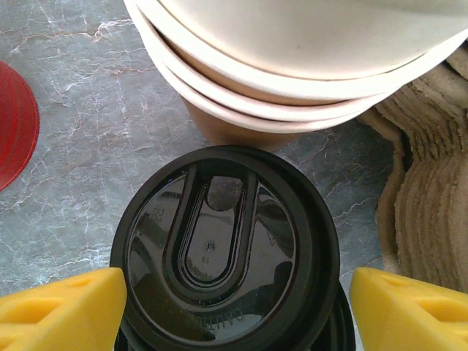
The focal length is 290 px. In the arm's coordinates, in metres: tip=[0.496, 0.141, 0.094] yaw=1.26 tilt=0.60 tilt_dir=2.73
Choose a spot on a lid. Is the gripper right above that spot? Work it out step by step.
Lid: at (224, 248)
Spot straight below the gripper: (236, 274)
Error right in the picture ~ -0.004 m
Error up in the picture ~ 0.009 m
Picture right, in the arm's axes = (cos(yaw), sin(yaw)) = (cos(1.26), sin(1.26)) = (0.306, 0.952)
Picture up, in the arm's axes = (-sin(yaw), cos(yaw)) = (-0.952, 0.306)
Move = error right * picture right + error up * picture up = -0.004 * (0.306, 0.952) + 0.009 * (-0.952, 0.306) = (-0.010, -0.001) m
New position = tip + move = (0.496, 0.141) + (-0.010, -0.001) = (0.486, 0.140) m
Length of the move = sqrt((-0.010)**2 + (-0.001)**2) = 0.010 m
Lined up (within 0.02 m)? 0.010 < 0.02, so yes
